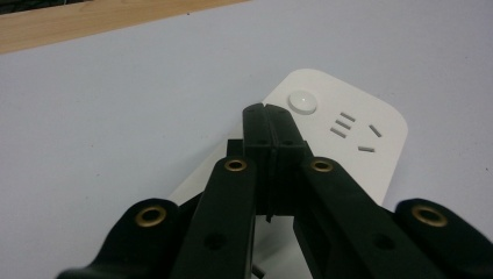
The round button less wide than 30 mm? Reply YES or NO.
YES.
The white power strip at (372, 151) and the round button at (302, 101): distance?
40 mm.
